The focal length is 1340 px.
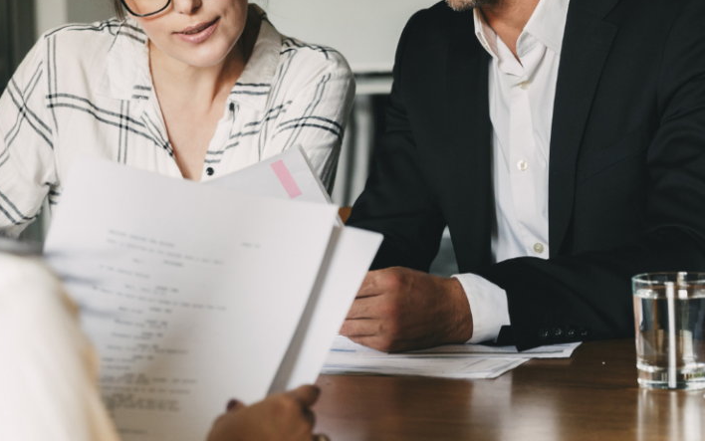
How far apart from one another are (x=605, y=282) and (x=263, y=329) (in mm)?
601

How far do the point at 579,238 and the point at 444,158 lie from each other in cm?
24

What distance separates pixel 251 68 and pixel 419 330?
2.80 feet

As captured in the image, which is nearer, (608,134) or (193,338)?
(193,338)

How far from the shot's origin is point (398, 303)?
151cm

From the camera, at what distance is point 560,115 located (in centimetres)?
189

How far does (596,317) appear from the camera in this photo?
157 centimetres

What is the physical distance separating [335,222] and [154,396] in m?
0.20

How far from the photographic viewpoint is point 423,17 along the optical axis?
2134mm

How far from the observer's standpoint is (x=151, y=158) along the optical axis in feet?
7.35

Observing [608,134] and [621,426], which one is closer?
[621,426]

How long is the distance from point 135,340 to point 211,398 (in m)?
0.08

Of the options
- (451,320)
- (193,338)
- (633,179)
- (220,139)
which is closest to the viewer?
(193,338)

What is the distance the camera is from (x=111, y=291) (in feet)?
3.56

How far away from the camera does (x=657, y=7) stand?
1.88 m

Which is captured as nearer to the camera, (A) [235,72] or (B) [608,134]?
(B) [608,134]

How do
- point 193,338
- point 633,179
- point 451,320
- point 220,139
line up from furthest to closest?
point 220,139 > point 633,179 > point 451,320 > point 193,338

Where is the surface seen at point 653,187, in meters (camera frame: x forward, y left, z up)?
(1.79, -0.41, 0.04)

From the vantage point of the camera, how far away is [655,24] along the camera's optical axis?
1868 mm

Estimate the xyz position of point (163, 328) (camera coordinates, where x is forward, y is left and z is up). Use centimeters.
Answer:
(110, 15, -9)

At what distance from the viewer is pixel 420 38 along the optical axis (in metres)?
2.10

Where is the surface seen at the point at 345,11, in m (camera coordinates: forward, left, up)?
(3.93, 0.02, 0.61)

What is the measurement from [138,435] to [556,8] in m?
1.14
